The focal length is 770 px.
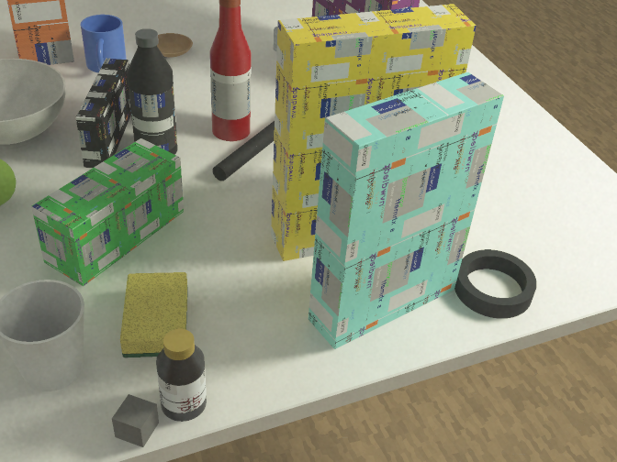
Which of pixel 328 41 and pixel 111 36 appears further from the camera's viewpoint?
pixel 111 36

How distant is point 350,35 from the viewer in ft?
2.706

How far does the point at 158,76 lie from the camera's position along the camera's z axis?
107.0 centimetres

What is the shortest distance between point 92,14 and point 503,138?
0.818 meters

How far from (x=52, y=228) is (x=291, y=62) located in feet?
1.141

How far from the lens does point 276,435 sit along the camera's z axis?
1.896 meters

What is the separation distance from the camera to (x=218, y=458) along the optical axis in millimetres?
1840

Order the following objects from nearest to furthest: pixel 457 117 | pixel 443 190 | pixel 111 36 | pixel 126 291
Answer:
1. pixel 457 117
2. pixel 443 190
3. pixel 126 291
4. pixel 111 36

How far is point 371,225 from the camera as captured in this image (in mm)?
796

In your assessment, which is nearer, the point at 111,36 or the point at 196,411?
the point at 196,411

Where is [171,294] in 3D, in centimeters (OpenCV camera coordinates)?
(-16.1, 7.5, 91.2)

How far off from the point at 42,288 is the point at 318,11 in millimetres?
751

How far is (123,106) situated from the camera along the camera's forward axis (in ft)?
3.906

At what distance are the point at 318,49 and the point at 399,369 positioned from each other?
37.1 centimetres

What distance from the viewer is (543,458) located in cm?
188.5

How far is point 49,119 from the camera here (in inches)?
44.84

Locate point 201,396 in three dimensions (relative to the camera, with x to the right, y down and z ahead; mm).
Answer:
(-111, 173, 808)
